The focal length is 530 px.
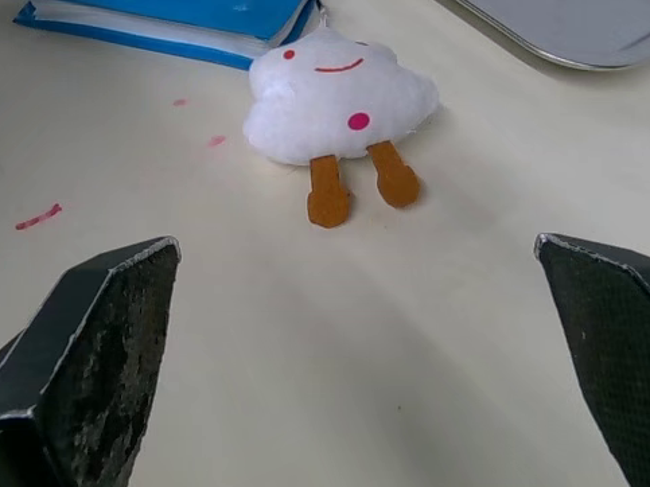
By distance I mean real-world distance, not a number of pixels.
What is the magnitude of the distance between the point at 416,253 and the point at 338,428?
0.078 metres

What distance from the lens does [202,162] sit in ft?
0.804

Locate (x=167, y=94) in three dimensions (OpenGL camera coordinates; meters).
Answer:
(-0.083, 0.078, -0.273)

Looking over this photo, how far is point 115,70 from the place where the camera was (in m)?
0.283

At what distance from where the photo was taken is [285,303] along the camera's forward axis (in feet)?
0.675

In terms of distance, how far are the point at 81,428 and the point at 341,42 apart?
207 mm

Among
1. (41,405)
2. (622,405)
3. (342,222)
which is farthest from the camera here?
(342,222)

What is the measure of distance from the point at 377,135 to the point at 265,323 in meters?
0.095

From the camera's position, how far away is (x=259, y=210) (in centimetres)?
23.1

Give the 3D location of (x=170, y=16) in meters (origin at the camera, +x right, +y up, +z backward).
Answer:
(-0.084, 0.123, -0.279)

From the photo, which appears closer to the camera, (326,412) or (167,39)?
(326,412)

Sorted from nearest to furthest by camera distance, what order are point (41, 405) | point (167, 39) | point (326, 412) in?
point (41, 405) → point (326, 412) → point (167, 39)

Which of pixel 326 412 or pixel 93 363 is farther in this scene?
pixel 326 412

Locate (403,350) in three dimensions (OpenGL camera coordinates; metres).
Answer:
(0.028, -0.039, -0.196)

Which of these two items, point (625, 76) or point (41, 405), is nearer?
point (41, 405)

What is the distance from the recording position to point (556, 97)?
0.279 meters

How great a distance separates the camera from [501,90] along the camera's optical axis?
0.921ft

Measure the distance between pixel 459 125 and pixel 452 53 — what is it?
6.0 cm

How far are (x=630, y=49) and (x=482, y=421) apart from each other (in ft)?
0.785

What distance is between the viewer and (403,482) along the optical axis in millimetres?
167

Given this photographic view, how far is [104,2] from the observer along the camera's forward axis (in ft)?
0.934

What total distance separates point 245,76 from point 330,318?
150mm

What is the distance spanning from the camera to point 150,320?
8.5 centimetres
